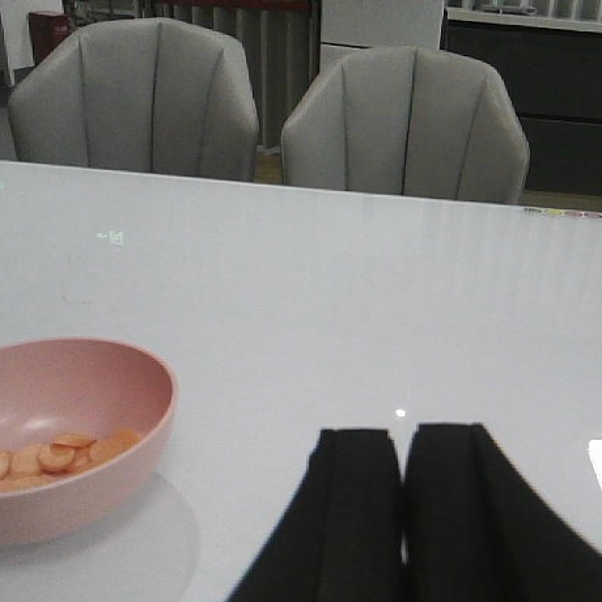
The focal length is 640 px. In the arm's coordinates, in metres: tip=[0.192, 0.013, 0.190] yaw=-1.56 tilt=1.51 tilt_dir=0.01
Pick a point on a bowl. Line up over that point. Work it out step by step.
Bowl: pixel (41, 391)
Where the gripper would land: (404, 475)
Offset right in the picture ≈ -0.202 m
Offset up in the picture ≈ 0.227 m
Picture right, in the arm's axes = (cos(yaw), sin(yaw)) = (cos(-1.56), sin(-1.56)) = (0.011, -1.000)
Picture up, in the arm's axes = (-sin(yaw), cos(yaw)) = (1.000, 0.011)
Move = offset right × picture right + offset up × picture up = -0.202 × (0.011, -1.000) + 0.227 × (1.000, 0.011) = (0.225, 0.204) m
New position = tip + move = (0.192, 0.013) + (0.225, 0.204) = (0.417, 0.217) m
Distance to move = √(0.225² + 0.204²) = 0.304 m
Lined up already (within 0.02 m)? 0.304 ≥ 0.02, so no
